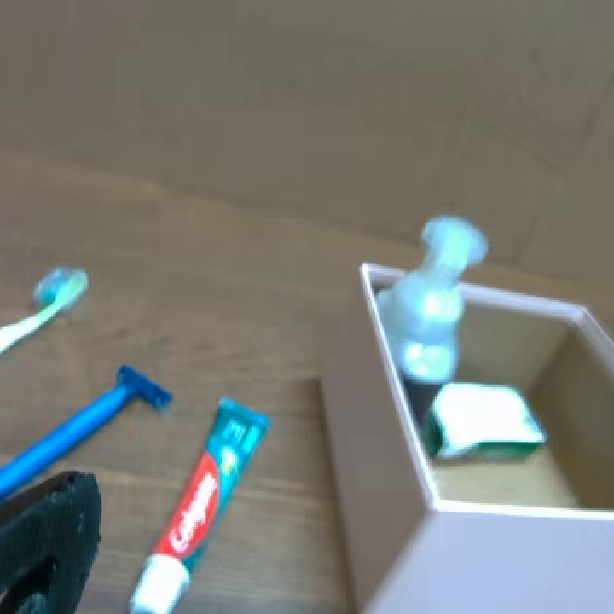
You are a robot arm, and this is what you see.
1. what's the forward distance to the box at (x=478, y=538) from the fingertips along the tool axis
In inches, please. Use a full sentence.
In the gripper's forward direction, the gap from the tips to the box at (x=478, y=538) measures 4.1 inches.
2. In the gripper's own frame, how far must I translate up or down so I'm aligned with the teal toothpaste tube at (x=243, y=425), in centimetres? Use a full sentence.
The gripper's vertical error to the teal toothpaste tube at (x=243, y=425), expressed in its own frame, is 14.9 centimetres down.
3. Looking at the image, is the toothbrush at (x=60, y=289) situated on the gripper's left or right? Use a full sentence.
Relative to my fingers, the toothbrush at (x=60, y=289) is on my left.
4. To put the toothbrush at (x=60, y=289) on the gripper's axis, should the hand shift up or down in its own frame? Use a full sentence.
To aim directly at the toothbrush at (x=60, y=289), the end effector must shift, in its own frame, down.
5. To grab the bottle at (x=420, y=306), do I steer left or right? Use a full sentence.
To bring the tool in line with the bottle at (x=420, y=306), nudge it right.
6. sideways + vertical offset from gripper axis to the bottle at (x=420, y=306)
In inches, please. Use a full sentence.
In the end effector's frame, pointing the fingers straight at the bottle at (x=420, y=306) calls for a shift of 1.3 inches right and 2.4 inches down.
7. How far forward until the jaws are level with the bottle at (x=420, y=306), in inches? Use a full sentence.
Measured along the approach axis, the fingertips are short of the bottle at (x=420, y=306) by 8.0 inches.
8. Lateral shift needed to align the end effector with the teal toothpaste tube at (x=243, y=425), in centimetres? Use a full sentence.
For the fingers to line up with the teal toothpaste tube at (x=243, y=425), the hand should shift 7.5 centimetres left.
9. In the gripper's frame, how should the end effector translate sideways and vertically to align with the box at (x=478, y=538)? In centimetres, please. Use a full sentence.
Aligning the claw with the box at (x=478, y=538) in gripper coordinates takes 5.2 centimetres right and 12.5 centimetres down.
